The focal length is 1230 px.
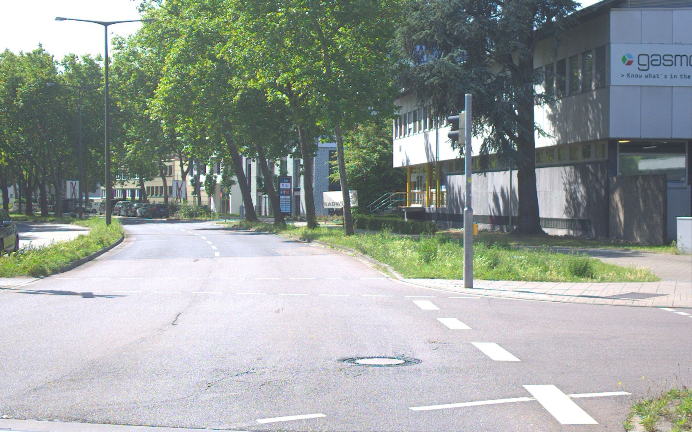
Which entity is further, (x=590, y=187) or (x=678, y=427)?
(x=590, y=187)

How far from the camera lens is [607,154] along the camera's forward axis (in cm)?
4794

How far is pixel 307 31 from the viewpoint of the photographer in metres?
40.4

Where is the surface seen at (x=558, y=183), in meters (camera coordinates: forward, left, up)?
(53.59, -9.30, 1.23)

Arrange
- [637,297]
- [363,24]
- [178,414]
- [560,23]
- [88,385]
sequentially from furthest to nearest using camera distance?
[560,23] → [363,24] → [637,297] → [88,385] → [178,414]

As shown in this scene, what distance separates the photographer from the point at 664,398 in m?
9.27

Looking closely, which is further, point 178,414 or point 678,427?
point 178,414

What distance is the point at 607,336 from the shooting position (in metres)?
13.8

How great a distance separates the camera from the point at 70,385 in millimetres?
10039

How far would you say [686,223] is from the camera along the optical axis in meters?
42.0

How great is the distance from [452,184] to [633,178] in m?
29.8

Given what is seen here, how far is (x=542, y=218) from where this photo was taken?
47327 mm

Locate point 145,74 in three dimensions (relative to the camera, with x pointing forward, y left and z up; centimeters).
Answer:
(7566, 1212, 835)

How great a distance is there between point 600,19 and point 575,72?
3.51 m

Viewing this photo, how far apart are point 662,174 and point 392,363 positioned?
33210 mm

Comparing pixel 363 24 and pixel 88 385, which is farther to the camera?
pixel 363 24

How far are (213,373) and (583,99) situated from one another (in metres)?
40.3

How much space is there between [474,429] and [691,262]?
22680mm

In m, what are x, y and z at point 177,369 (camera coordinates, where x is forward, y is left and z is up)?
(10.72, 1.44, -1.36)

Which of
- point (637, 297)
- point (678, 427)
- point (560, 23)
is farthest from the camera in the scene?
point (560, 23)

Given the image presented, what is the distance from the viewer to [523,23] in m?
43.0

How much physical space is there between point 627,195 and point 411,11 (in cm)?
1164

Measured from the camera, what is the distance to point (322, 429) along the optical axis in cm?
826
